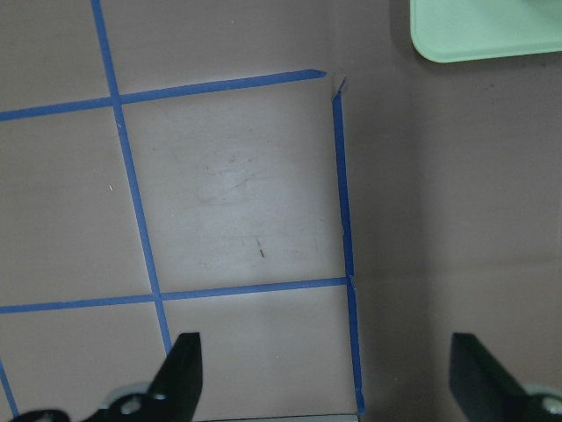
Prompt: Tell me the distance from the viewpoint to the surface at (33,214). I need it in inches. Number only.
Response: 20.0

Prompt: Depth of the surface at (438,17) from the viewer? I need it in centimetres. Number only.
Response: 42.0

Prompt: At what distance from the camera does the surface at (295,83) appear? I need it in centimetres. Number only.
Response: 44.9

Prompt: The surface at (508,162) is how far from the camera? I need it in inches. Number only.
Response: 18.0

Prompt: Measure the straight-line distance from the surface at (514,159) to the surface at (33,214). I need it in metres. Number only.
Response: 0.574

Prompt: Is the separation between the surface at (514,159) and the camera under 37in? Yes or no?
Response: Yes.

